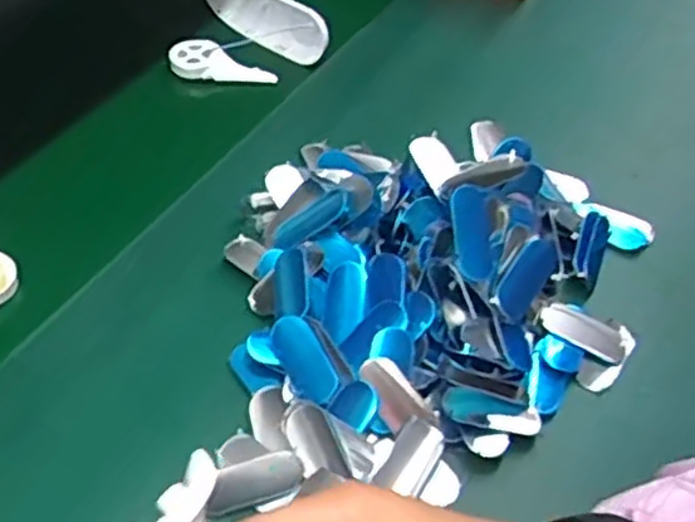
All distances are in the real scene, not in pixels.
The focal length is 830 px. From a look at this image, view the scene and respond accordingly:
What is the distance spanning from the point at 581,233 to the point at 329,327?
0.191 meters

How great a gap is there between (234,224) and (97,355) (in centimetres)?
13.9

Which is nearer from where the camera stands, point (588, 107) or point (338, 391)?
point (338, 391)

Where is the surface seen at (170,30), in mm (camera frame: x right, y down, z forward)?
(-425, -552, 1980)

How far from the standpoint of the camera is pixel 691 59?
0.784m

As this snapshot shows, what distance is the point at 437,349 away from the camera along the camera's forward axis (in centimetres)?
49.2

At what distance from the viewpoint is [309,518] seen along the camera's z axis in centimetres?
28.8

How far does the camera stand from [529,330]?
0.516 meters

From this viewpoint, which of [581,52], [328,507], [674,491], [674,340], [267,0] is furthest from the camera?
[581,52]

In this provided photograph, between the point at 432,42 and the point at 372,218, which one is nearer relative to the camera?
the point at 372,218

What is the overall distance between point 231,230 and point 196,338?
0.093m

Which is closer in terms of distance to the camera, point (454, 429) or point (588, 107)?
point (454, 429)

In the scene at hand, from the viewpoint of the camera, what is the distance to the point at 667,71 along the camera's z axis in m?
0.789

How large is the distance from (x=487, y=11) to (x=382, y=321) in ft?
1.532

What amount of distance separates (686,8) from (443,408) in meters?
0.548

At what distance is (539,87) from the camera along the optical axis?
827 mm

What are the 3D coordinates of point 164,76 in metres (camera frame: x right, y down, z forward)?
(-0.159, -0.160, 0.718)

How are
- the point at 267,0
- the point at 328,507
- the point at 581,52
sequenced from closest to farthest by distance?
the point at 328,507 < the point at 267,0 < the point at 581,52

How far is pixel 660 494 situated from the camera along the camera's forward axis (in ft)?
1.167

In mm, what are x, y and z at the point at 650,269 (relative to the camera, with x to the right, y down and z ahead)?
(215, 6, 587)

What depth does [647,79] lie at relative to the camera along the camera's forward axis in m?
0.801

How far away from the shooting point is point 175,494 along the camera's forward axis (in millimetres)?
239

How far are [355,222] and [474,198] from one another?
0.089 metres
